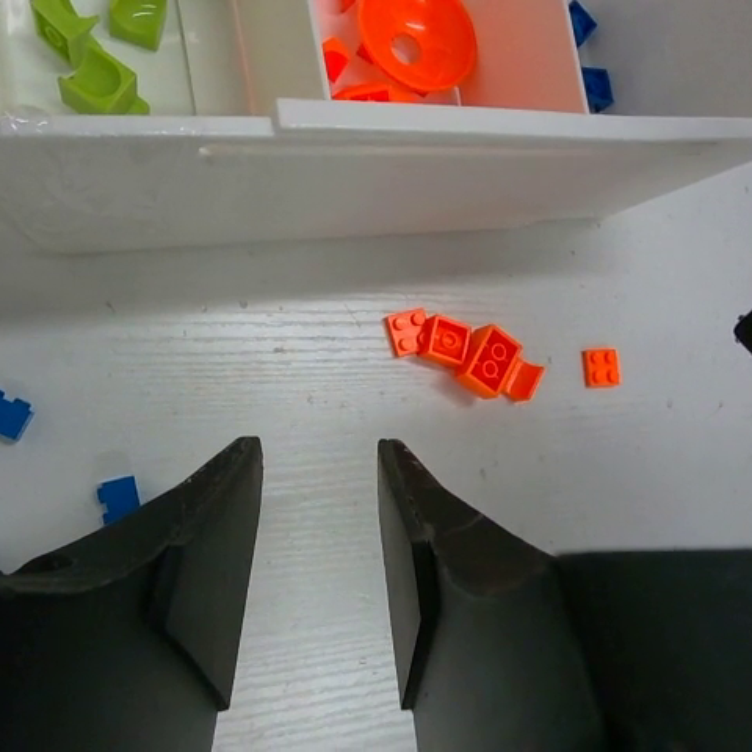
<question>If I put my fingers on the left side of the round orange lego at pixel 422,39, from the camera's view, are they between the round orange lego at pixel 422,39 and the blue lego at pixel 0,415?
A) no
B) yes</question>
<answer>B</answer>
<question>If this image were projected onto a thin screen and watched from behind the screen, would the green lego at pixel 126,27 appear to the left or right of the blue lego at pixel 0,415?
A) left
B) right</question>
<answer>A</answer>
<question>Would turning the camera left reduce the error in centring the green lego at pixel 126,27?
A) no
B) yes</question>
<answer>B</answer>
